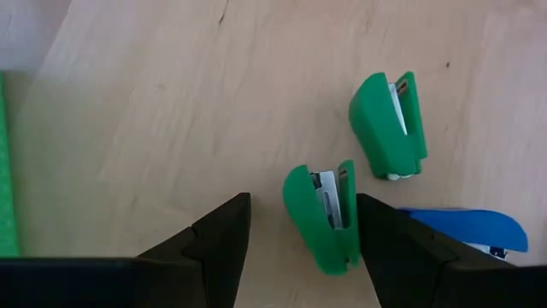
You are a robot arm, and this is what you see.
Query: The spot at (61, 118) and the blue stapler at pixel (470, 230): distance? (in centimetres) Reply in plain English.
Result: Going straight from the spot at (61, 118) to the blue stapler at pixel (470, 230) covers 17.0 centimetres.
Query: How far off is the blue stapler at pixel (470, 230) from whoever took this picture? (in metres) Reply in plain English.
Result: Measured from the camera, the blue stapler at pixel (470, 230) is 0.093 metres away.
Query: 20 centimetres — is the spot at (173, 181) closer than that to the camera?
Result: Yes.
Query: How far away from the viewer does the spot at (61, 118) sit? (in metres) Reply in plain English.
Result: The spot at (61, 118) is at a depth of 0.123 metres.
